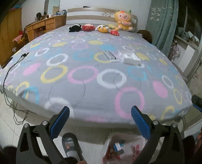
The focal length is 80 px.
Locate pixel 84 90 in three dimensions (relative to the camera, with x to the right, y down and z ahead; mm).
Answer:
(-47, 15, 220)

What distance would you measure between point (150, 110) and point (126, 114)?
9.2cm

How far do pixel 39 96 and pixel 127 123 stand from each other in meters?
0.278

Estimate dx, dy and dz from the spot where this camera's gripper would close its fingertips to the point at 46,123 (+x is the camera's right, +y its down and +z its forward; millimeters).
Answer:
(-58, 7, -70)

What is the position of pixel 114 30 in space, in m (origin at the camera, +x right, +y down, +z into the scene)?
(0.189, -0.726, 0.825)

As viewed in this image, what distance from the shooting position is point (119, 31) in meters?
1.101

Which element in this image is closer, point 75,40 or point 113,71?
point 113,71

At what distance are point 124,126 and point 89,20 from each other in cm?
211.9

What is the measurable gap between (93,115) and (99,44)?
1.552 feet

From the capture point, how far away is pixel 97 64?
31.2cm

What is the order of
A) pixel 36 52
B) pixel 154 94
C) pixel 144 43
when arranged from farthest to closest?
pixel 144 43 > pixel 36 52 > pixel 154 94

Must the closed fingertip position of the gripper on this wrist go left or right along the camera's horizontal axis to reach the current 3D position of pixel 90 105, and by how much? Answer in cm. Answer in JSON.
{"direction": "left", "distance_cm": 2.5}

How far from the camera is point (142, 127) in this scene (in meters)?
0.070

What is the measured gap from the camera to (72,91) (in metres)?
0.214

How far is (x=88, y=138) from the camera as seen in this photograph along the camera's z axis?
48.1cm

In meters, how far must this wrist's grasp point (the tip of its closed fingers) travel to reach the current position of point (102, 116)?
0.076

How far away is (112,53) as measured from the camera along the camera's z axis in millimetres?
406

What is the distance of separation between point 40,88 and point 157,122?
29.7cm

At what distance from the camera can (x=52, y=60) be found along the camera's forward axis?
1.000 ft

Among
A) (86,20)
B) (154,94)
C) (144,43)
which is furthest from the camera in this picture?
(86,20)

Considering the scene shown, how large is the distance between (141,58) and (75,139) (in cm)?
72.6

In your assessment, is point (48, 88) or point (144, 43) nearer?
point (48, 88)

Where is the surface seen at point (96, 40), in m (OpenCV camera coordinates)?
(-0.026, -0.362, 0.556)

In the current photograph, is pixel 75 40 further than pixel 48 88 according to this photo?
Yes

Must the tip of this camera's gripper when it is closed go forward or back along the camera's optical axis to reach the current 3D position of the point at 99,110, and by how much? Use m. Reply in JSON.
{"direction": "forward", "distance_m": 0.065}

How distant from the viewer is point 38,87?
0.657ft

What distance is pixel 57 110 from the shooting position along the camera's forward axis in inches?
7.21
